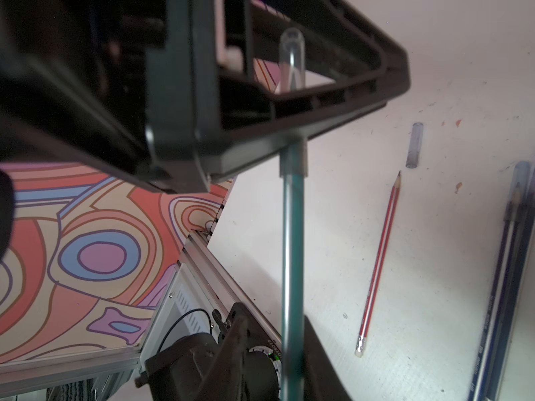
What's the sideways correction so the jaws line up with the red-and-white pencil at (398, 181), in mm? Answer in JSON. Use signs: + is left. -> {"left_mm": -138}
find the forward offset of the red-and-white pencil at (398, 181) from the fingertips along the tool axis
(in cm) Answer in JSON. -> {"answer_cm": 17}
